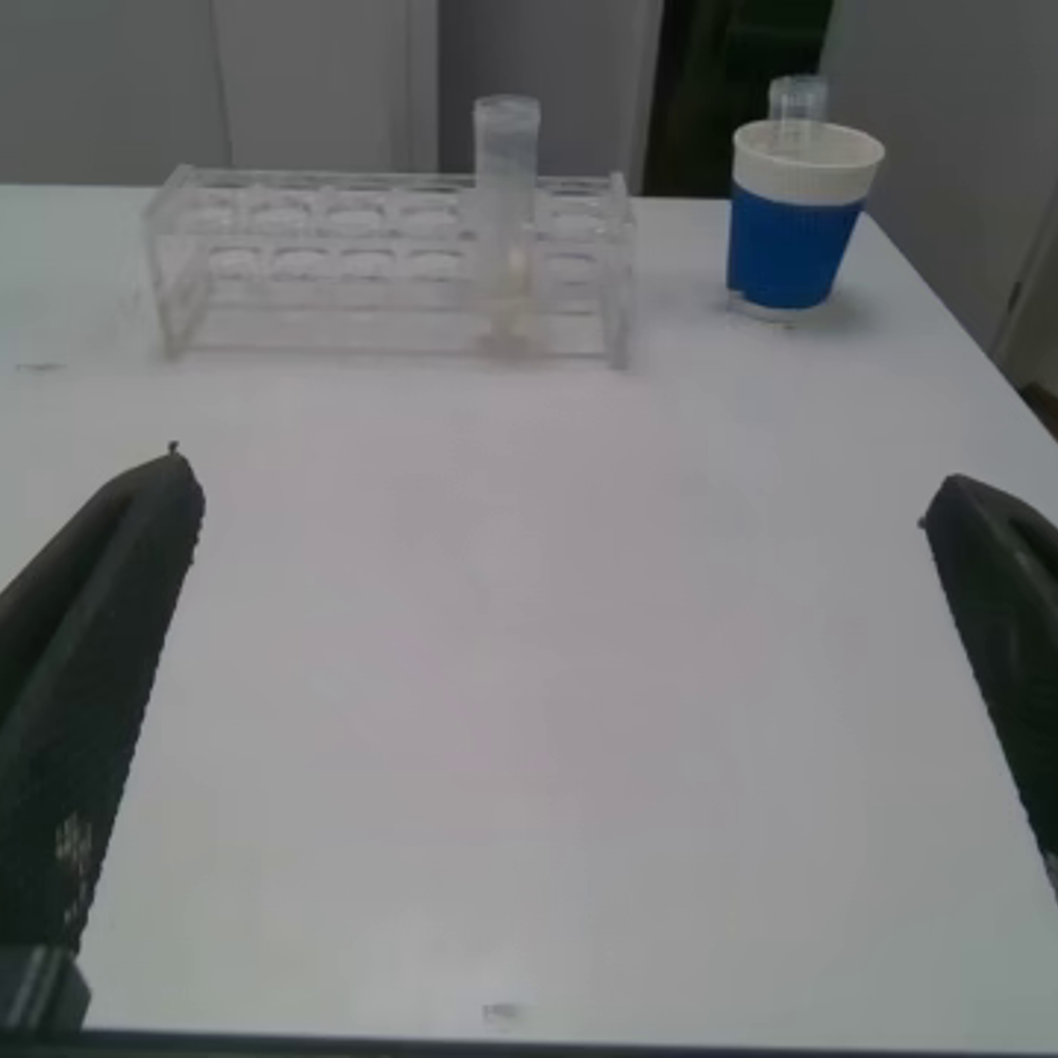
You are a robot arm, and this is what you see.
**Question:** How long is the blue paper cup seen at (800,189), measured along its longest visible side, in cm?
**Answer:** 9

**Question:** Does the blue paper cup seen at (800,189) have a width larger than 3 centimeters?
**Answer:** yes

